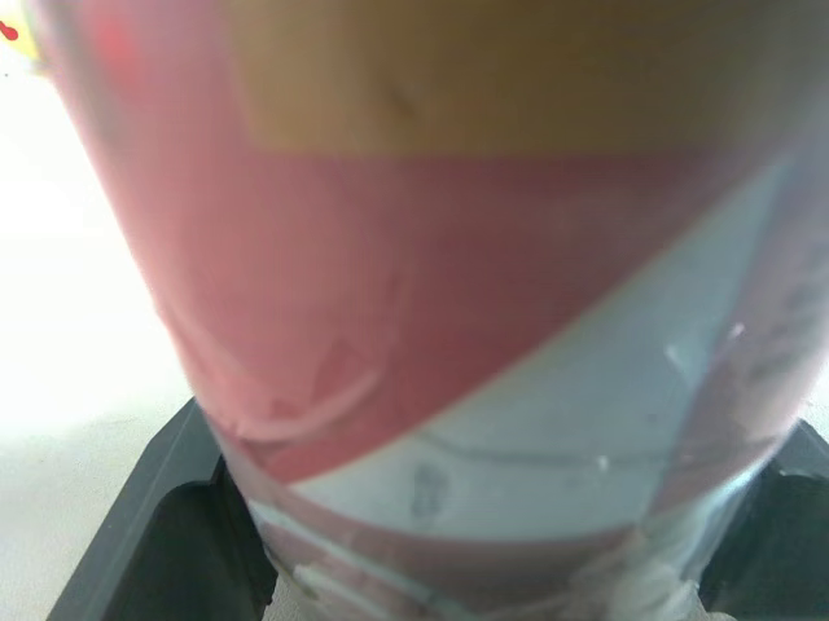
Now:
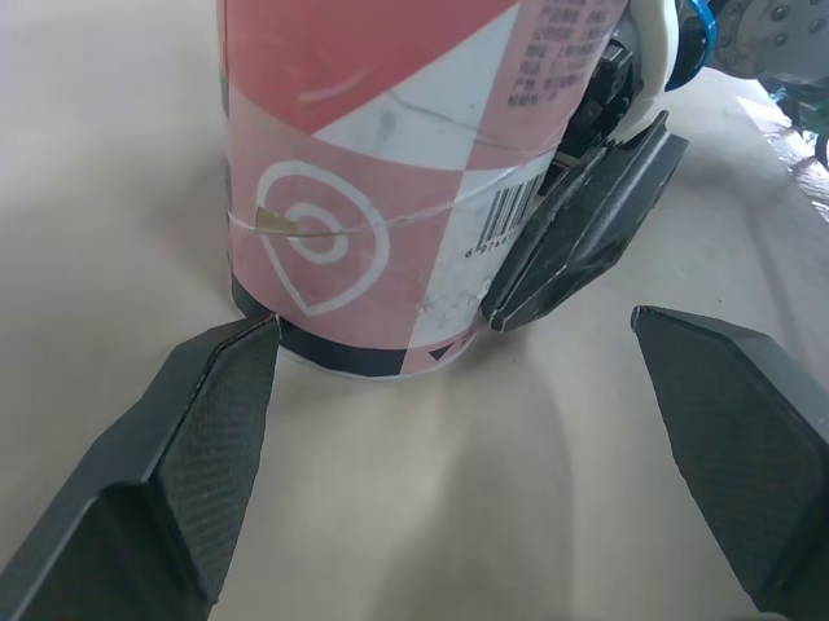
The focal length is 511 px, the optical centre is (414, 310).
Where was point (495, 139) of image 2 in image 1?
moved
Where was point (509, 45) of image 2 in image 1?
moved
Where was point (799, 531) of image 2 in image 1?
on the gripper
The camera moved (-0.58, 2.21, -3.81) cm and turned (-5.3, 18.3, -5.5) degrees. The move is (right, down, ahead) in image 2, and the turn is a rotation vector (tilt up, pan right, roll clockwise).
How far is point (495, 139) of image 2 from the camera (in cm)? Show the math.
Match in image 1: it moved, so can't triangulate
Depth by eye ≈ 7.5 cm
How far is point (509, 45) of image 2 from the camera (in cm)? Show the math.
Match in image 1: it moved, so can't triangulate
Depth by eye ≈ 6.5 cm
